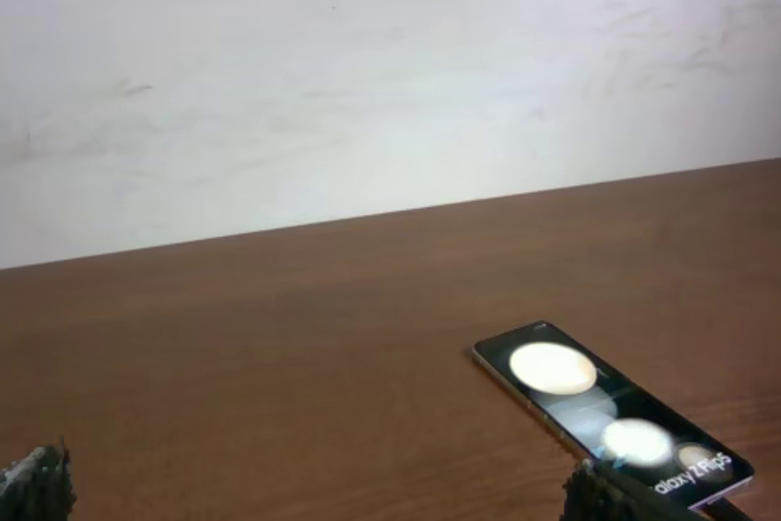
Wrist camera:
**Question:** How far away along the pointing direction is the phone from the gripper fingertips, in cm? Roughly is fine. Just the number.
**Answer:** 19

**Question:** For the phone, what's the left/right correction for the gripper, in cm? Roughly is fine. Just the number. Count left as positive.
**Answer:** -17

